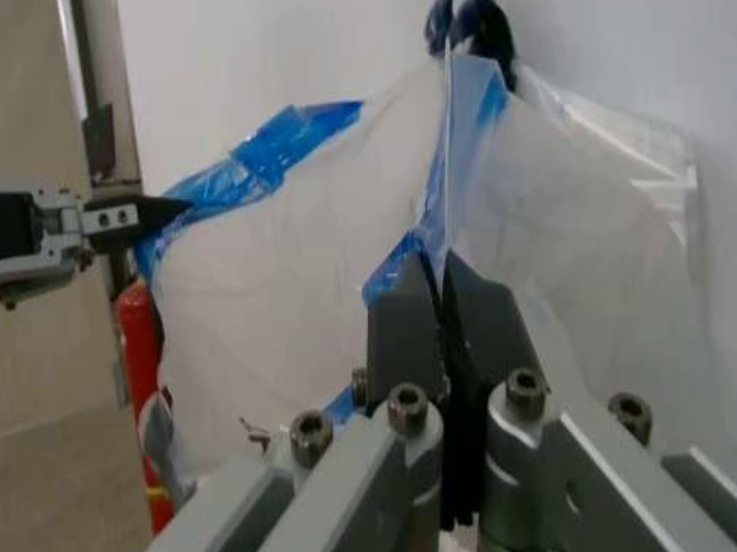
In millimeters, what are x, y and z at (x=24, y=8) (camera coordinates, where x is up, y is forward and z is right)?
(745, 1775, -1275)

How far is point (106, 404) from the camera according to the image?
1949 millimetres

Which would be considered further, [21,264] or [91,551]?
[91,551]

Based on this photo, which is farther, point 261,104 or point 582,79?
point 261,104

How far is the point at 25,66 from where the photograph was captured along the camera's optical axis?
5.856 feet

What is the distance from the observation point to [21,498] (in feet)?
4.428

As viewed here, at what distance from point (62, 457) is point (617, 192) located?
1.744m

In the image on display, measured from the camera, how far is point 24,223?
0.254m

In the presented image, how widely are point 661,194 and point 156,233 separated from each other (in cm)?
35.9

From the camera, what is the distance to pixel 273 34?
2.144ft

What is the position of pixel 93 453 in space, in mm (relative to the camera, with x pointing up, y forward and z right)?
(-428, 1550, -886)

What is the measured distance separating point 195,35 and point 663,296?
2.375 feet

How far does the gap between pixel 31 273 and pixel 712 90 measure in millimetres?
458

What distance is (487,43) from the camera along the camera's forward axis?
16.21 inches

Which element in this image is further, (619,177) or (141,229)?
(619,177)

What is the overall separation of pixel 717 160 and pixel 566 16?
14.9 centimetres

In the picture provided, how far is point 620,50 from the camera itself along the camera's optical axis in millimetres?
380

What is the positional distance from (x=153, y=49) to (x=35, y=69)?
1.298 m

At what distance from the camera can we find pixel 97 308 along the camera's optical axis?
192.9cm

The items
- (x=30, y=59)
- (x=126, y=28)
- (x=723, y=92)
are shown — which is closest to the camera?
(x=723, y=92)

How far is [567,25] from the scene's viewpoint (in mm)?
405

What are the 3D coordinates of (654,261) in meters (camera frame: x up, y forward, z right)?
(0.008, 0.353, 0.217)

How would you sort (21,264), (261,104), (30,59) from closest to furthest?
1. (21,264)
2. (261,104)
3. (30,59)
